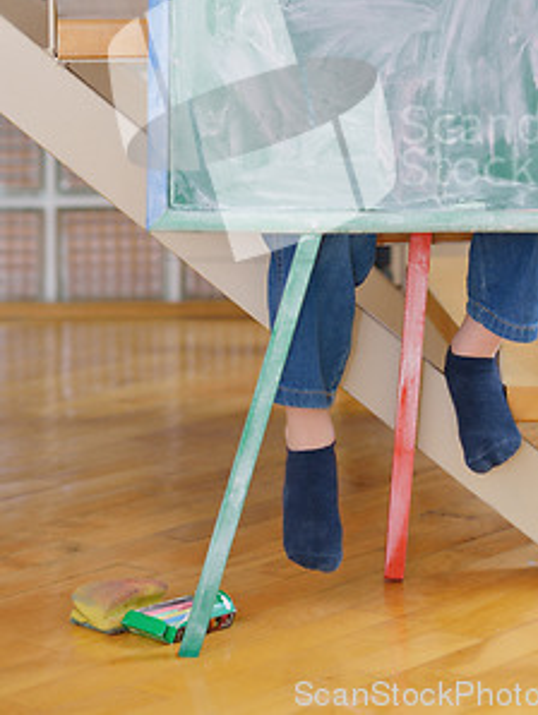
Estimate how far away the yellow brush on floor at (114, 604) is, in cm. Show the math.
Opposite edges: (72, 599), (162, 599)
True size ≈ 8.7 cm
Size in the image = 162 − 72 = 90 px
Focal length ≈ 3520 px
Depth = focal length × true size / size in the image = 3520 × 8.7 / 90 = 340.3 cm
